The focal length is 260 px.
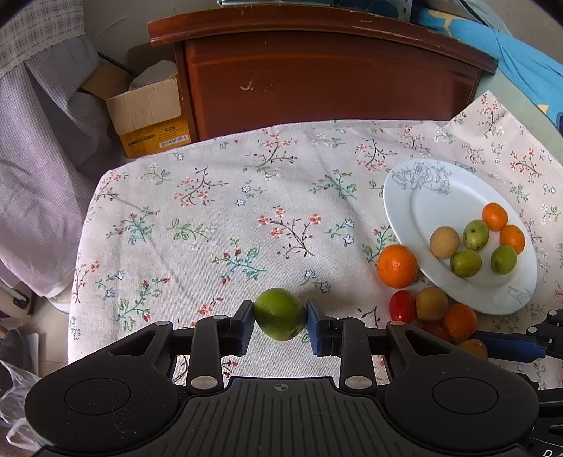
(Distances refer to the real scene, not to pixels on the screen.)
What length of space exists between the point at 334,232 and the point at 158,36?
0.26 metres

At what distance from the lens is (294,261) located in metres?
0.21

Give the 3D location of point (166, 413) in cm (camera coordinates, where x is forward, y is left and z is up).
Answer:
(4.7, 2.7, -3.9)

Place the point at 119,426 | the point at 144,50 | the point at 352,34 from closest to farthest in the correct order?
the point at 119,426
the point at 352,34
the point at 144,50

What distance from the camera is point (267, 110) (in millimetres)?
290

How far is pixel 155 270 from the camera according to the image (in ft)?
0.65

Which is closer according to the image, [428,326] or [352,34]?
[428,326]

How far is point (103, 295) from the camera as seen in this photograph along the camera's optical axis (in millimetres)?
179

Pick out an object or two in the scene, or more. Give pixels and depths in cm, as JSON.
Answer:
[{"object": "green fruit", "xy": [280, 314], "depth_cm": 13.7}]

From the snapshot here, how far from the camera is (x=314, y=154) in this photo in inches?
11.31

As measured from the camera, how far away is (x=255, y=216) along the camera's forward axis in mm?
236

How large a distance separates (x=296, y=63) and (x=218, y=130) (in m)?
0.12

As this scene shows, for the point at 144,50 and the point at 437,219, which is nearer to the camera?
the point at 437,219

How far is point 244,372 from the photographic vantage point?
0.510 feet

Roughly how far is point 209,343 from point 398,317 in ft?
0.45

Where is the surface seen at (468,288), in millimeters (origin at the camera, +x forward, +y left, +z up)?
(179, -157, -38)

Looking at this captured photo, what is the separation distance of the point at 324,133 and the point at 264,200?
5.25 inches

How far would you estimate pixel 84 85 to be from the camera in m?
0.28
